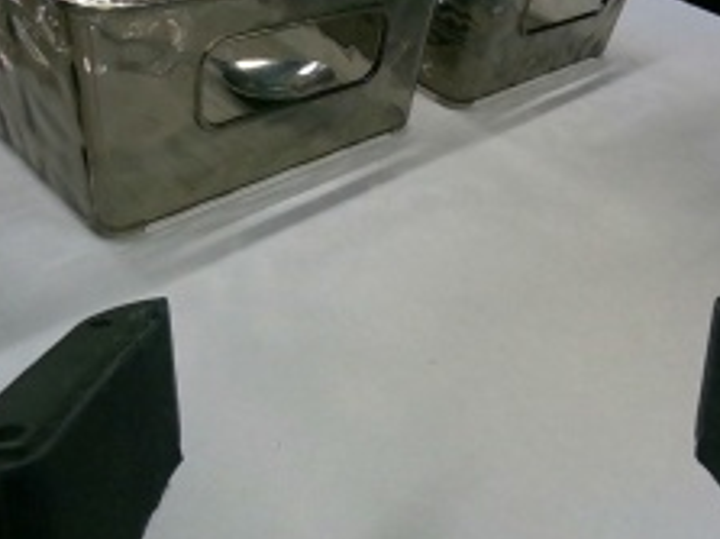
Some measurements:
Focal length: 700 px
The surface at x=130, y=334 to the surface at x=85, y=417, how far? About 17 millimeters
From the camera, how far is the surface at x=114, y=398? About 79 millimeters
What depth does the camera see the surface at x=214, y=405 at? About 188 millimeters
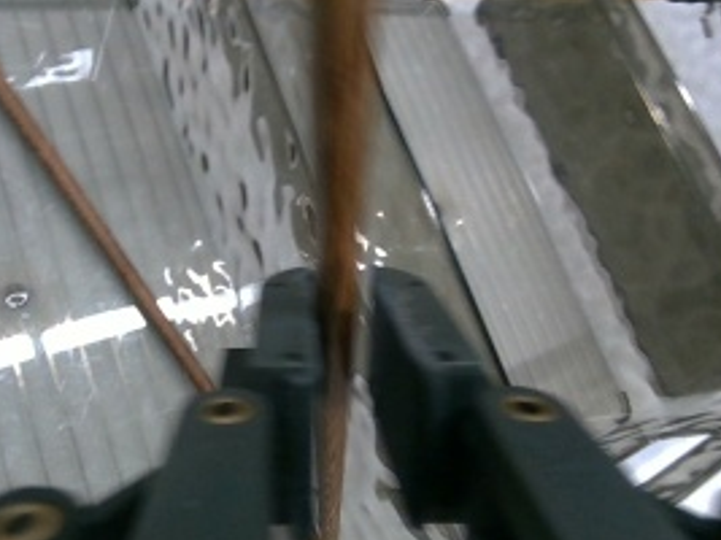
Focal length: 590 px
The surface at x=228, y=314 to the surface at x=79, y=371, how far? About 57 millimeters
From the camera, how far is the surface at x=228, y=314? About 217 millimeters
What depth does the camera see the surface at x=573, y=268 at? About 329 millimeters
